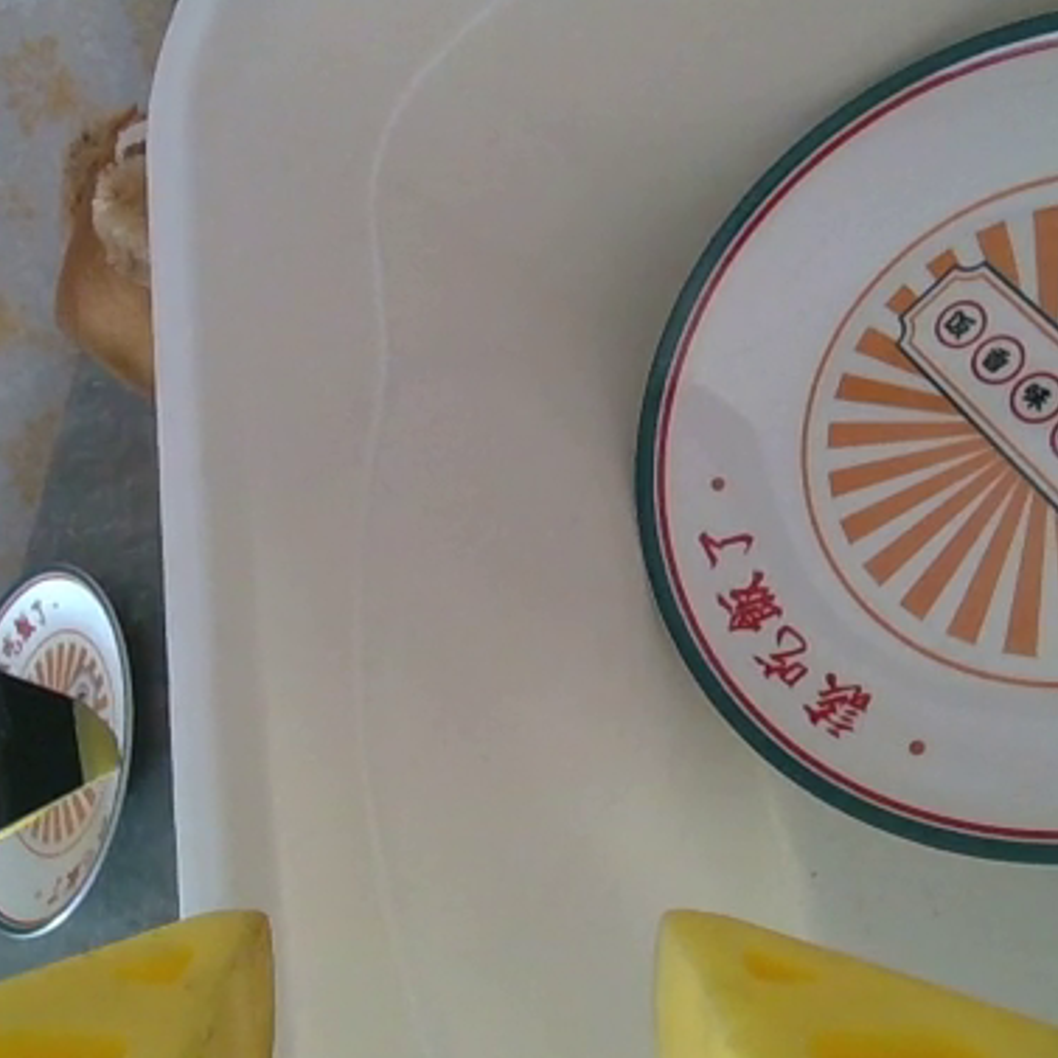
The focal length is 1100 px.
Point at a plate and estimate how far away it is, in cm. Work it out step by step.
Position in the image: (997, 486)
Opposite edges: (993, 32), (993, 854)
Apparent span = 854 - 32 = 822 px
Actual span ≈ 17.6 cm
Depth = focal length × actual span / apparent span = 1100 × 17.6 / 822 = 23.6 cm
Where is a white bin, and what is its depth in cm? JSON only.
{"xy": [461, 122], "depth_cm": 25.1}
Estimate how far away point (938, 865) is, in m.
0.26
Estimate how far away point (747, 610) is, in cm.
26.8
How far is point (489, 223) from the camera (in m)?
0.27
